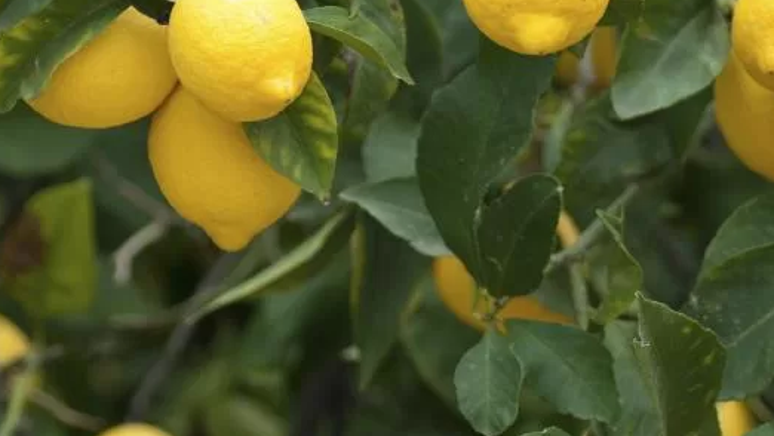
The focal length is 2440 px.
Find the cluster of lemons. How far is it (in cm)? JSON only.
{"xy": [196, 94], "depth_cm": 94.9}
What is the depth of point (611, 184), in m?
1.177
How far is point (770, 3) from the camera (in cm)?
101.6
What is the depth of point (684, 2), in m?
1.087
